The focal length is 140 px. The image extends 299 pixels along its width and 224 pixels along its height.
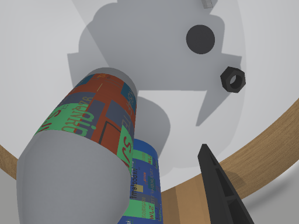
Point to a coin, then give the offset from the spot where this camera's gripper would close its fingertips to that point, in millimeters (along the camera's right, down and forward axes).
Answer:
[200,39], offset (38, -85, -26)

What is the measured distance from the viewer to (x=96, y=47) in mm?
94

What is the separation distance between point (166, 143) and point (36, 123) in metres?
0.153

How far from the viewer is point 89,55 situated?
97 mm

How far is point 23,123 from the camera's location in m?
0.132

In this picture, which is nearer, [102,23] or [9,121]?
[102,23]

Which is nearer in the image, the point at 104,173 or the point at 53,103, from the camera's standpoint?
the point at 104,173

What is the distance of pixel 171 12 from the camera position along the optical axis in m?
0.082

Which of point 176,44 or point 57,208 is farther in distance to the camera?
point 176,44

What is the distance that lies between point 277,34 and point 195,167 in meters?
0.185

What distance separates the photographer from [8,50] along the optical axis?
8.3cm

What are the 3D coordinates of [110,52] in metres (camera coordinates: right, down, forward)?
(-0.029, -0.044, 0.097)

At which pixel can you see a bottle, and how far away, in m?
(81, 155), 0.038 m

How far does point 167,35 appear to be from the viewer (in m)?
0.091

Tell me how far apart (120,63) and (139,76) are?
1.8 centimetres

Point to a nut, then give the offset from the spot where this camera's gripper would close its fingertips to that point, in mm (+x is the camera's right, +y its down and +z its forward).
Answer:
(237, 82), offset (77, -57, -9)

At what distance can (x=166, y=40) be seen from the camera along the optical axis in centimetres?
9.4

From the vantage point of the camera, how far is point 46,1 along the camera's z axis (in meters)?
0.067

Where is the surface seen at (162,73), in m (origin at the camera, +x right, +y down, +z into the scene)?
(0.011, -0.029, 0.108)

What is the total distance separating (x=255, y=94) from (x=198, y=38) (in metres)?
0.086
